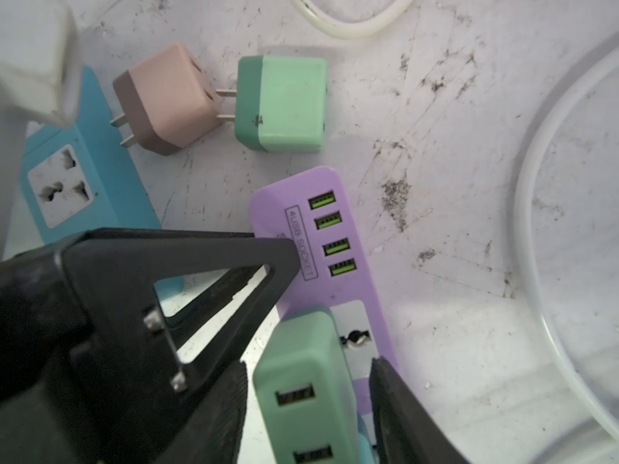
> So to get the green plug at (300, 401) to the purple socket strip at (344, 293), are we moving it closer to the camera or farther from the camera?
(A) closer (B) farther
(B)
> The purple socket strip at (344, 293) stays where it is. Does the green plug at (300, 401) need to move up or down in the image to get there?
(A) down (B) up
(B)
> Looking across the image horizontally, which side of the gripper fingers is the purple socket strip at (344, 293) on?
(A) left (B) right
(B)
